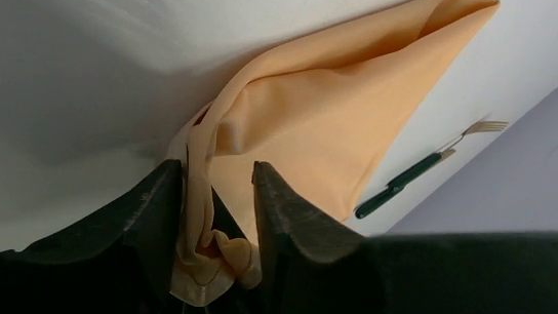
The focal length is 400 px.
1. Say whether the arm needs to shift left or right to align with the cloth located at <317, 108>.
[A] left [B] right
[B]
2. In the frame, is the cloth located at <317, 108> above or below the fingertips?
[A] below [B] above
[B]
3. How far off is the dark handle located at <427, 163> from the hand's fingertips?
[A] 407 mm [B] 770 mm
[A]
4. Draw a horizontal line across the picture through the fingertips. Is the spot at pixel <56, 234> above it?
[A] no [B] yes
[A]
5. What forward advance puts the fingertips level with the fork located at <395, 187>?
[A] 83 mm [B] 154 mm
[B]
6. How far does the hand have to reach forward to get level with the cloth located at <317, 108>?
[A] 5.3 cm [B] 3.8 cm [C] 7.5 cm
[B]
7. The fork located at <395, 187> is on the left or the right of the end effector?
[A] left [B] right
[B]
